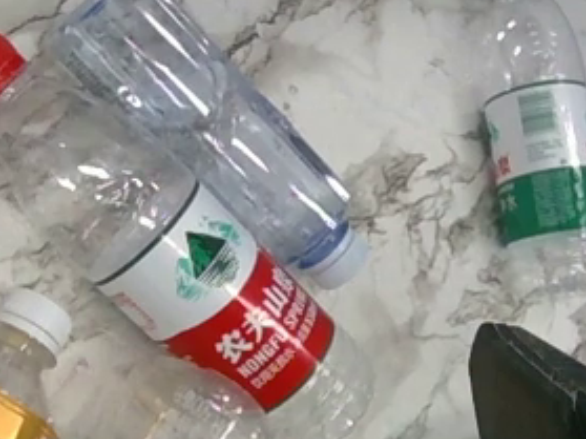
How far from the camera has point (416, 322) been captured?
523mm

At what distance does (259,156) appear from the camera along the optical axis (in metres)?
0.415

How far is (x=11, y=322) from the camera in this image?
0.333 meters

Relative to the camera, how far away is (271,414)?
0.390 m

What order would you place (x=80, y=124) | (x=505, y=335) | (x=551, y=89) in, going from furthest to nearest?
(x=551, y=89), (x=80, y=124), (x=505, y=335)

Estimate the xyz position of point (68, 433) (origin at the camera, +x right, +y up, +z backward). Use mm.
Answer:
(-95, -91, -381)

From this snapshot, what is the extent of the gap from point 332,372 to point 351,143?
168 mm

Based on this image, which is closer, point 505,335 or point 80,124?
point 505,335

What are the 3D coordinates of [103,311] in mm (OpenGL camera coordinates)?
(-85, -41, -404)

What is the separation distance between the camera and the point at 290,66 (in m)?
0.507

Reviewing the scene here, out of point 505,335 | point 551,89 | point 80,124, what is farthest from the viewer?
point 551,89

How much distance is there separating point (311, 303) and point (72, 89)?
0.478 feet

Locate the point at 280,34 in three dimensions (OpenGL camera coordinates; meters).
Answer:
(-0.008, 0.102, -0.508)

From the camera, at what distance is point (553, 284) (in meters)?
0.556

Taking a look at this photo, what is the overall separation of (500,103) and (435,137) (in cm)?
4.5

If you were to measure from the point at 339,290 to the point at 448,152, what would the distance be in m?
0.132

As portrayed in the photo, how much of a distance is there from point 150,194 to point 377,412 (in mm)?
193

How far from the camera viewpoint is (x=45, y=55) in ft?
1.360

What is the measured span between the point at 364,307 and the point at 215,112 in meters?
0.150

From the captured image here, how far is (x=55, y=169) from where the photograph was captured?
0.401 metres

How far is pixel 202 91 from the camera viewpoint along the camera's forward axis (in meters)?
0.409

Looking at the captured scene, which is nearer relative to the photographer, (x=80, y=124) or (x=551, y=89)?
(x=80, y=124)
